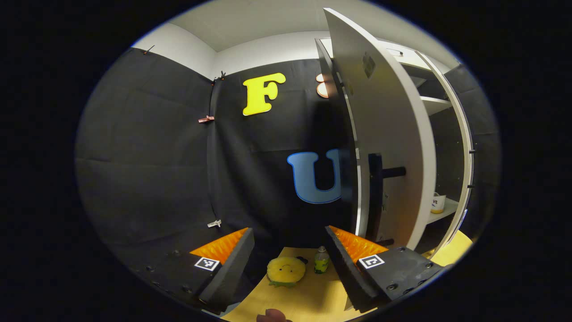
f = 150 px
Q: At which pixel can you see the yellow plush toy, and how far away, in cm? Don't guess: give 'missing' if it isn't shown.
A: (286, 270), 44.9 cm
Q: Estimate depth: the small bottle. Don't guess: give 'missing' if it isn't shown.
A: 47.5 cm.
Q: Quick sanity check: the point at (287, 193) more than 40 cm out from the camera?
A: Yep.
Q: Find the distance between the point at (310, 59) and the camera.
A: 70.2 cm.
